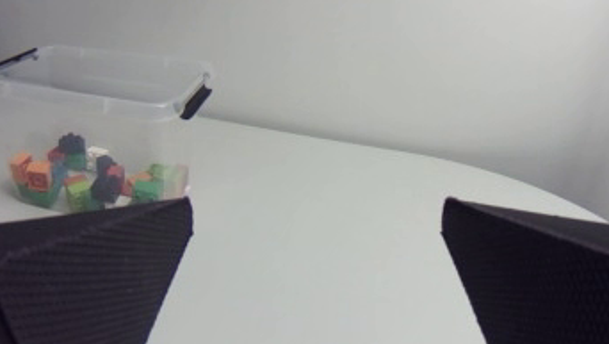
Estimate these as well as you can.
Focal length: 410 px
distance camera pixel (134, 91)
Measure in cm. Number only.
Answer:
54
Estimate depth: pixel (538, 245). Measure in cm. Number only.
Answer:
6
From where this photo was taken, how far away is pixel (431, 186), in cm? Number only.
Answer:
67
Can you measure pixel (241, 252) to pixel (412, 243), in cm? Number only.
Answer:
22
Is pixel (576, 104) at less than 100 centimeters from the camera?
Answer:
Yes
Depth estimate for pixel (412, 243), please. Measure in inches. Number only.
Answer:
21
